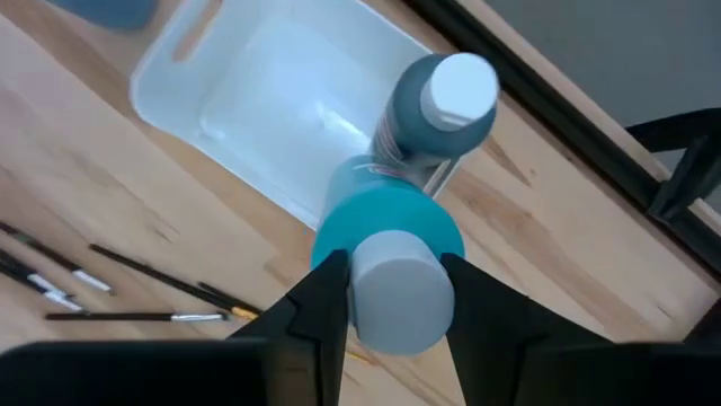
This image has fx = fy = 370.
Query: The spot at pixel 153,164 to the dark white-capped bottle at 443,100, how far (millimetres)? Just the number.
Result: 262
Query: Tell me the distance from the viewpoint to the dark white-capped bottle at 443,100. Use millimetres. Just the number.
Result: 144
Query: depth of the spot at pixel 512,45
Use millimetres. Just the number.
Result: 303
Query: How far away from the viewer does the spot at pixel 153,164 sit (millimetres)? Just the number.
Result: 306
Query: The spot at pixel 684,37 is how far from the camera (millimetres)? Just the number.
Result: 1134
